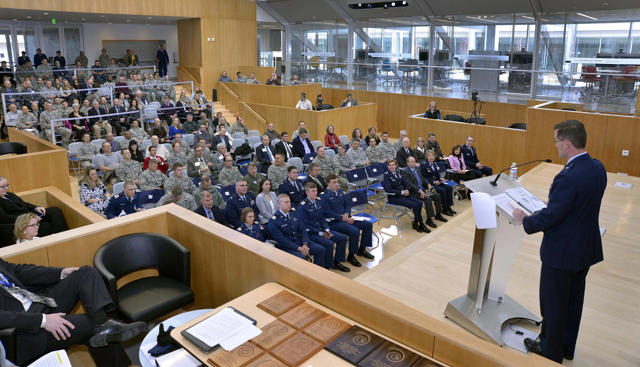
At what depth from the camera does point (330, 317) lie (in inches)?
94.0

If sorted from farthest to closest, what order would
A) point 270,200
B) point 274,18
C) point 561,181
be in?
point 274,18, point 270,200, point 561,181

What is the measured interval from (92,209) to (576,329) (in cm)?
551

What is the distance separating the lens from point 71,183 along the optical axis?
29.0 feet

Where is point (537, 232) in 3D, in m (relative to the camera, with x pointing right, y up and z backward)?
(1.38, -0.31, -2.82)

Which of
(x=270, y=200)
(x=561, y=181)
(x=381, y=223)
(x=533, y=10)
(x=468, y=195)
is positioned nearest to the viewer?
(x=561, y=181)

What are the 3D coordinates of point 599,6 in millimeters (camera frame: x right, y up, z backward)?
(7325, 4634, -11664)

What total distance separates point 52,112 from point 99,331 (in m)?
9.03

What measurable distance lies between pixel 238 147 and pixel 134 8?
304 inches

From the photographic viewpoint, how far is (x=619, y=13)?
38.3 ft

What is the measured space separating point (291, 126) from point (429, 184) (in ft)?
18.1

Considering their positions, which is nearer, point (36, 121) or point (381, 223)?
point (381, 223)

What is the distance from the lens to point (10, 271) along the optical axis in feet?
9.22

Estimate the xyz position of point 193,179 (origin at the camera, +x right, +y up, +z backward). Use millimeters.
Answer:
(-2051, 63, -7207)

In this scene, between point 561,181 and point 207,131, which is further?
point 207,131

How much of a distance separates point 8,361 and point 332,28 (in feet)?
56.7

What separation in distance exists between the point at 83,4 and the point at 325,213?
11153 millimetres

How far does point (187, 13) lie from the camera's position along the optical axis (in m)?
15.2

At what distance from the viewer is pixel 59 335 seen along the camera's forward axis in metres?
2.64

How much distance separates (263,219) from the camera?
589 centimetres

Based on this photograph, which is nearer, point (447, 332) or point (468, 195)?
point (447, 332)

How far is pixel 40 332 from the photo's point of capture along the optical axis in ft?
8.57

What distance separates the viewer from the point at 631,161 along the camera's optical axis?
7562 millimetres
